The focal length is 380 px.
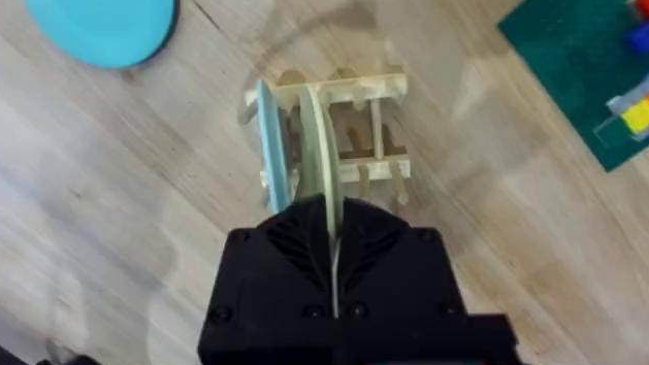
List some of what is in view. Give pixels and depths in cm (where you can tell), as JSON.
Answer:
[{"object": "dish rack", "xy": [372, 132], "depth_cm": 30.7}, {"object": "pale yellow plate", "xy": [318, 142]}]

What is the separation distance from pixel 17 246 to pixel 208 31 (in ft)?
0.981

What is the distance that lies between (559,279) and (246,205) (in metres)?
0.310

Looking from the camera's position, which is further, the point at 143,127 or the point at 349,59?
the point at 143,127

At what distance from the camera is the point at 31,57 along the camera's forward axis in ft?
1.009

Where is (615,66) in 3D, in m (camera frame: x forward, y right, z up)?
(0.280, 0.220, 0.088)

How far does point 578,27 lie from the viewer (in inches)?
10.72

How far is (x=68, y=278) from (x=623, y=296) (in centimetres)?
56.1

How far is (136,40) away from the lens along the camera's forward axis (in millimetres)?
291

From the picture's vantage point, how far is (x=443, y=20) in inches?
10.98

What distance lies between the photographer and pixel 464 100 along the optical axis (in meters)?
0.301

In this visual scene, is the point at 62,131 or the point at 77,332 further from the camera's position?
the point at 77,332

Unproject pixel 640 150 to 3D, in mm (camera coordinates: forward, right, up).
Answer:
(306, 260, 27)

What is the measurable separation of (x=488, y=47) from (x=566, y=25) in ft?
0.184

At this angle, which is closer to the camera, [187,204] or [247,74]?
[247,74]

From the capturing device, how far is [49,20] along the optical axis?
11.36 inches

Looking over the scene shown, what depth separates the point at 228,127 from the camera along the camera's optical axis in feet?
1.054

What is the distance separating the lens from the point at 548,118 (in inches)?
11.91
